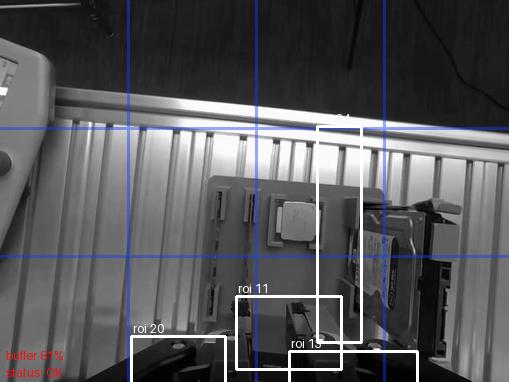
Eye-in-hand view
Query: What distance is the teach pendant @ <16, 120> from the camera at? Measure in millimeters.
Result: 326 mm
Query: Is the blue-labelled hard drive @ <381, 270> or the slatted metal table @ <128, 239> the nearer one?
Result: the blue-labelled hard drive
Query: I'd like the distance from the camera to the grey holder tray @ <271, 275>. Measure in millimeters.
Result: 360 mm
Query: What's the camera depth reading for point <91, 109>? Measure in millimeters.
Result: 368 mm
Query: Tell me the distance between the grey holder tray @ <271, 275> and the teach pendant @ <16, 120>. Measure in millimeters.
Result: 321 mm
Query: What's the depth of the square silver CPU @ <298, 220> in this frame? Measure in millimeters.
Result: 351 mm
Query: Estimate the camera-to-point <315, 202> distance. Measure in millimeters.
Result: 355 mm
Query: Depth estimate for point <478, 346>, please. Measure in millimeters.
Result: 377 mm
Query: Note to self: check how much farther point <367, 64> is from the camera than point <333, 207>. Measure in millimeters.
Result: 887 mm
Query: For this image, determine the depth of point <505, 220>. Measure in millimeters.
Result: 382 mm
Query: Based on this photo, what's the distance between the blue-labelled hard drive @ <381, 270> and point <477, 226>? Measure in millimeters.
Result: 197 mm
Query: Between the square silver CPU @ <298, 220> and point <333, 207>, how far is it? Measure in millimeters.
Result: 48 mm
